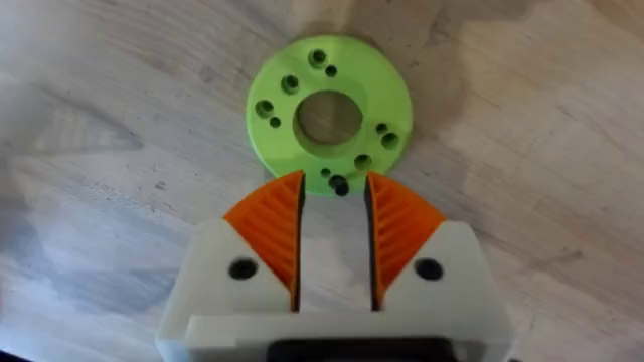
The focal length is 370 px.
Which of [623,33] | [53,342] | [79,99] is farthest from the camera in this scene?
[53,342]

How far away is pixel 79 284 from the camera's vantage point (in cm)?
29.4

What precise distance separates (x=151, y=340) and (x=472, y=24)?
0.341 meters

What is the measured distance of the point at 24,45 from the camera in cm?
21.1

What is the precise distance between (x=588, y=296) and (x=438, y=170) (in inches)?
6.10

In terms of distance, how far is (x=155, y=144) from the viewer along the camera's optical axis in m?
0.233

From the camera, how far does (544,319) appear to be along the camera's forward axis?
27.8 cm

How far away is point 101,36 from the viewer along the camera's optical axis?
206 mm

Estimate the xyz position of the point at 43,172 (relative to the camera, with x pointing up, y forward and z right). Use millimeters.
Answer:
(2, 248, -191)

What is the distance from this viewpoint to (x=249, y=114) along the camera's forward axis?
0.213 meters

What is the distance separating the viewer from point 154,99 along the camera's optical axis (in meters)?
0.220

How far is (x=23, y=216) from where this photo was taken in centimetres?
26.6

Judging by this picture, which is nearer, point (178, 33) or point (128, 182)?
point (178, 33)

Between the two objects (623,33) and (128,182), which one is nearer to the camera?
(623,33)

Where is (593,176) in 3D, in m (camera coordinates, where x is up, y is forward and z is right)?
(0.000, 0.224, 0.163)

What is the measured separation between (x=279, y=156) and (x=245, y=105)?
36 mm

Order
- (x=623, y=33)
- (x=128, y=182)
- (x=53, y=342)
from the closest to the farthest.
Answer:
(x=623, y=33) < (x=128, y=182) < (x=53, y=342)

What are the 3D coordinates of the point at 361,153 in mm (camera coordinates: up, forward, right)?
(13, 218, 21)

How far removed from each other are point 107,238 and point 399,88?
233 millimetres

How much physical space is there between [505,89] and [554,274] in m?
0.143

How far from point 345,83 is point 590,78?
5.24 inches

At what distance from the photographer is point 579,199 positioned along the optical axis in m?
0.232
